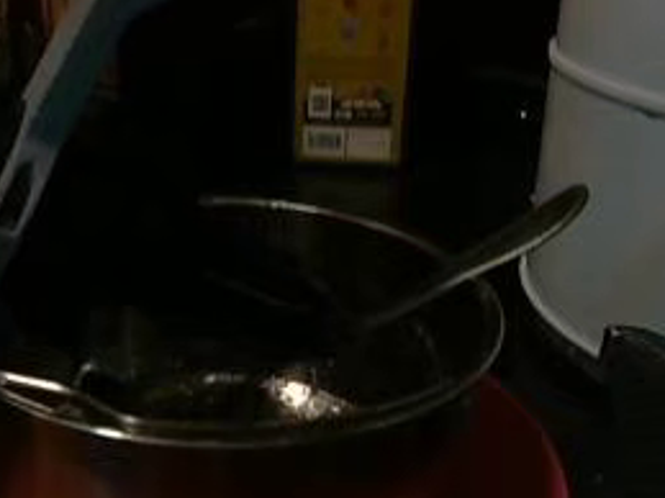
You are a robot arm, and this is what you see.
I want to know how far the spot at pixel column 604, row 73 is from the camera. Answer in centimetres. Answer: 38.2 centimetres
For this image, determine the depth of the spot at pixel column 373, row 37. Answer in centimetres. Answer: 60.7 centimetres
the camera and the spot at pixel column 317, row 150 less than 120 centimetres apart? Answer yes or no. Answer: yes
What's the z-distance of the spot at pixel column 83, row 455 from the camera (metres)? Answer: 0.229 metres
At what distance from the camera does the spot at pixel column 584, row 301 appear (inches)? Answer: 16.1 inches
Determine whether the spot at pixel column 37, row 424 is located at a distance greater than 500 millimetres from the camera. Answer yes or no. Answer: no
